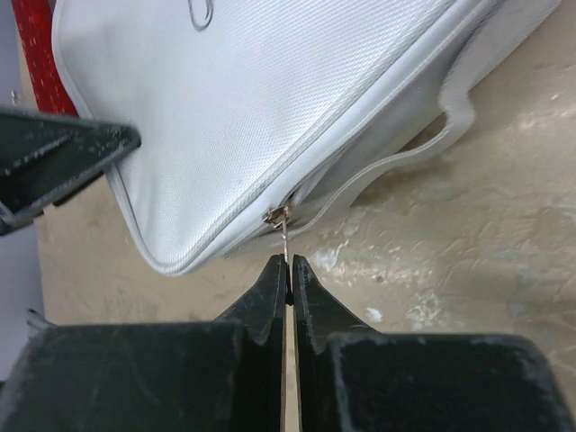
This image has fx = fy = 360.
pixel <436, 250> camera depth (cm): 19.1
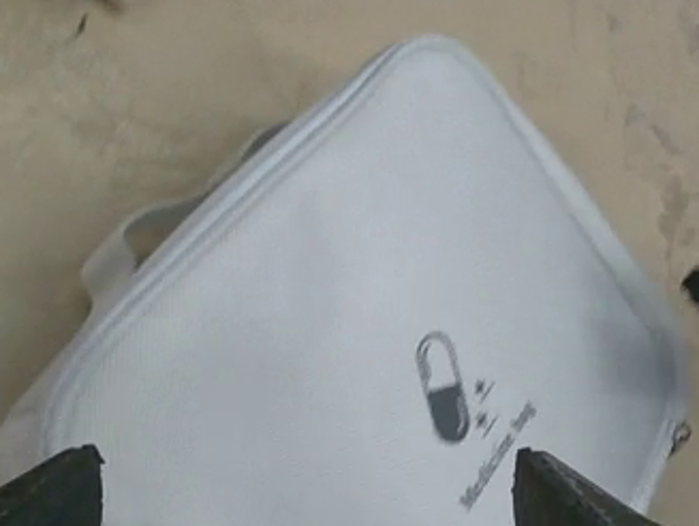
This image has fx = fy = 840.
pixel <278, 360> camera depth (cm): 25.6
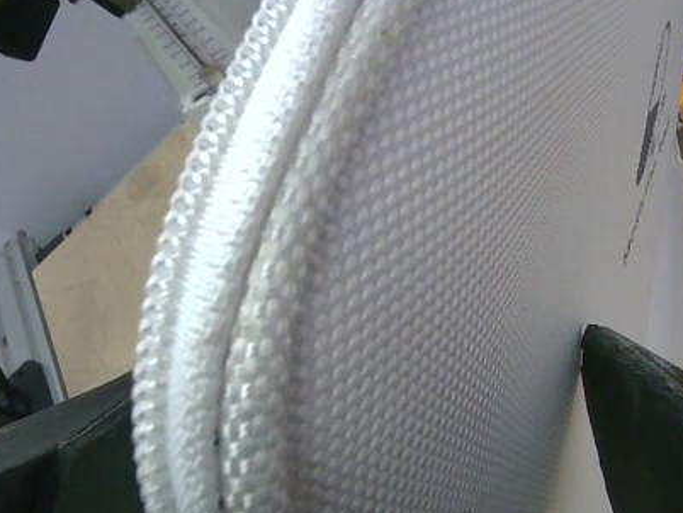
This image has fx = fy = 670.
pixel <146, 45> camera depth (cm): 53.8
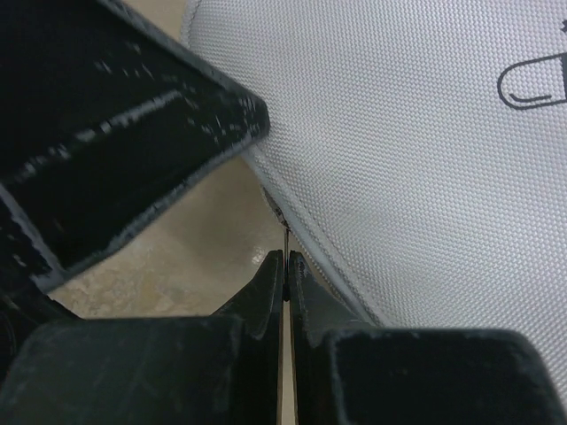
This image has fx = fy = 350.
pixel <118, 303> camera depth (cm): 25.3
